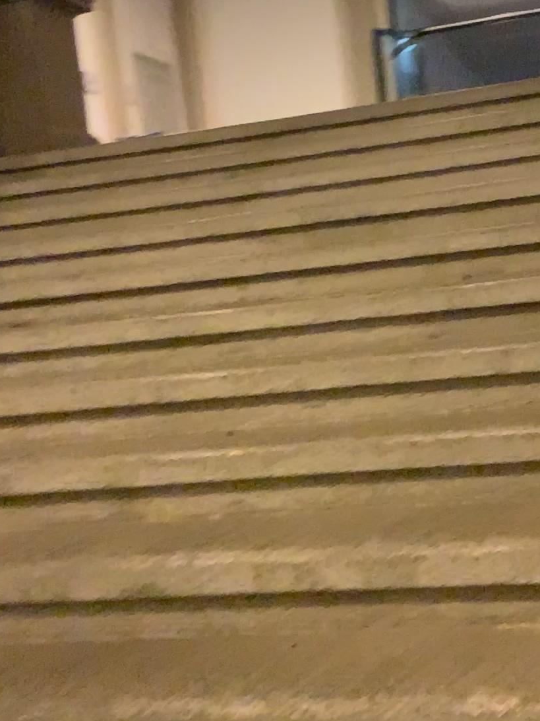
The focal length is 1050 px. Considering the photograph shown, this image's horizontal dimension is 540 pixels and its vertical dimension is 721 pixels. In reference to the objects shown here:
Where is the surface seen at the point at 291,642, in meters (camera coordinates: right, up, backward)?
(0.04, -0.52, -1.97)

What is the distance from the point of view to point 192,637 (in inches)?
80.8

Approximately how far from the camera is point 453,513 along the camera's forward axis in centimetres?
215

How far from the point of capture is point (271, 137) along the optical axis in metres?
4.58

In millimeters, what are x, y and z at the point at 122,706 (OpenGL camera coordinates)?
(-257, -608, -1897)

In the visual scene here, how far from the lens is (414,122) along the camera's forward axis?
14.1 ft

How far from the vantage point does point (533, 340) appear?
2.66 meters

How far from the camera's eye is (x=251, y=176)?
418 cm

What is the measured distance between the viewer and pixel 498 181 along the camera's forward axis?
3.56 m

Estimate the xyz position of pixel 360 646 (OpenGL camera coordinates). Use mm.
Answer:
(164, -515, -1907)

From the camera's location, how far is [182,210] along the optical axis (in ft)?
13.2

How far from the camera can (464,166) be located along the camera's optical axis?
12.4ft
